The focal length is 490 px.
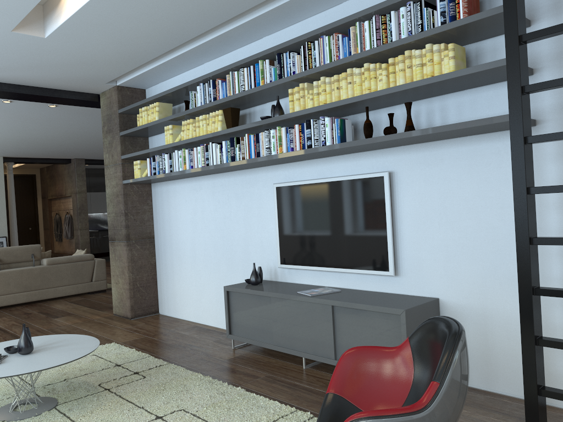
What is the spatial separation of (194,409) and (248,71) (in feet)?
9.43

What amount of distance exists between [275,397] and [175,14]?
315cm

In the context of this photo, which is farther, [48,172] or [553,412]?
[48,172]

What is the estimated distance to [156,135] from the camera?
632 cm

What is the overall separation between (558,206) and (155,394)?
2.99m

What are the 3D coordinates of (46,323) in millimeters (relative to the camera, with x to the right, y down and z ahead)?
(-3030, 1457, 6286)

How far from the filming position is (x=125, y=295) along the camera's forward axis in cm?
630

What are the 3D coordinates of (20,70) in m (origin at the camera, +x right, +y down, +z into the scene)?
(-2.86, -1.55, 5.34)

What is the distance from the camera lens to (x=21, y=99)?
621 centimetres

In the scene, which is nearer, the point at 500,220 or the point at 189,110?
the point at 500,220

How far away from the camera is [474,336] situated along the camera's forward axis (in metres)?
3.37

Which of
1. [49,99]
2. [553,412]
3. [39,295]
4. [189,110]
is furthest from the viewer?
[39,295]

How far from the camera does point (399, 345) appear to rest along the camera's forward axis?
2.29 metres

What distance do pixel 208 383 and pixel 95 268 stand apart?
18.1 ft

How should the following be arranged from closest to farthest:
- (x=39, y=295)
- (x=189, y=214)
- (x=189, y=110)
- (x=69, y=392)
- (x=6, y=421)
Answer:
(x=6, y=421) < (x=69, y=392) < (x=189, y=110) < (x=189, y=214) < (x=39, y=295)

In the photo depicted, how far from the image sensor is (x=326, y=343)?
378cm

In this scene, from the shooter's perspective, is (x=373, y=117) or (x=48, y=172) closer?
(x=373, y=117)

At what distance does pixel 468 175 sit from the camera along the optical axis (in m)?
3.34

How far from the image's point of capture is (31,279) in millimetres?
7810

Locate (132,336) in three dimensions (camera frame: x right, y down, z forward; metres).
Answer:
(-1.64, 1.38, 5.37)

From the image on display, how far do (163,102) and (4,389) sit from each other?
11.1 feet

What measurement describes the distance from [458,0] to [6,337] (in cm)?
575

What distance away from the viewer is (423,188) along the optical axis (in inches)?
142
